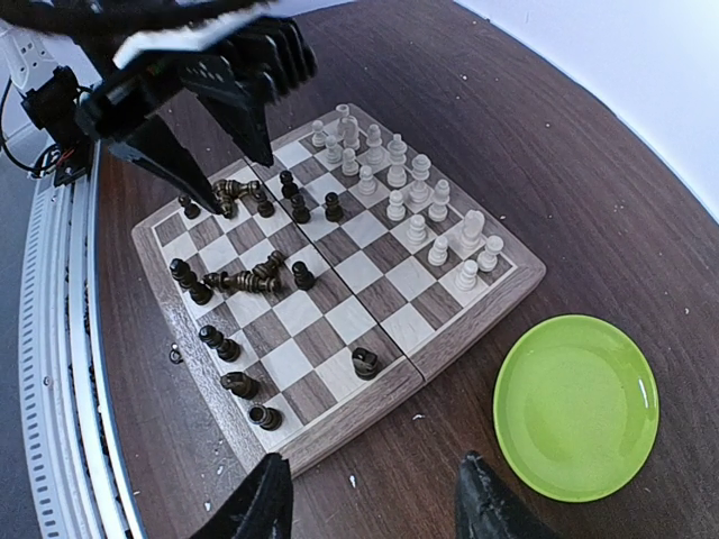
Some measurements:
**How far is the round green plate near [575, 392] laterally from where the fingertips are? No need to be exact.**
right 0.17 metres

**How far is the small dark brown pawn near [267, 418] laterally from where the fingertips are? No need to be exact.**
left 0.07 metres

**What forward advance puts the fingertips level with the round green plate near [575, 392]? No need to be exact.**
~0.14 metres

**Verify: TCP axis passes within 0.03 metres of the board near [378, 298].**
no

**In the direction the fingers point, how far is the board near [378, 298] ahead of the jaws? No need to be exact.**
~0.20 metres

